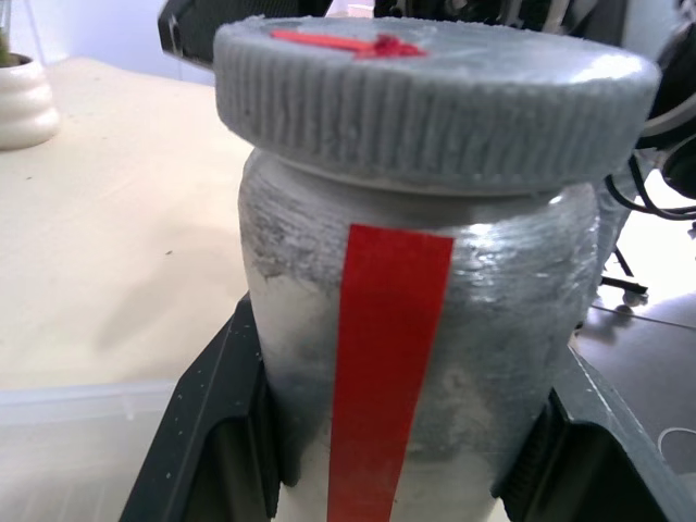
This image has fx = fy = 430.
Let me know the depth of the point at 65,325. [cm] about 24.5cm
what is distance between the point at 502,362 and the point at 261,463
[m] about 0.038m
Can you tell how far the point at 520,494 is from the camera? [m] about 0.066m
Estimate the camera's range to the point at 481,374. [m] about 0.053m
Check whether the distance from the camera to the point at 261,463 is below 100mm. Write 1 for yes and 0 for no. 1
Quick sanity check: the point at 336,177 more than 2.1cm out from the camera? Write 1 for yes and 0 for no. 1
